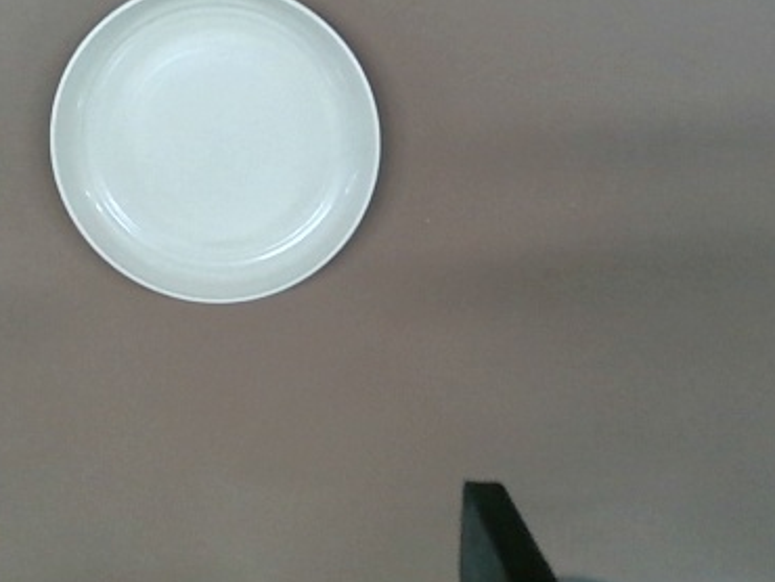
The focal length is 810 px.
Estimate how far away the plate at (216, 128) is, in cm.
48.8
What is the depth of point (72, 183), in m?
0.499
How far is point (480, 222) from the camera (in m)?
0.524
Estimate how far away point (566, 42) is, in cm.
49.3
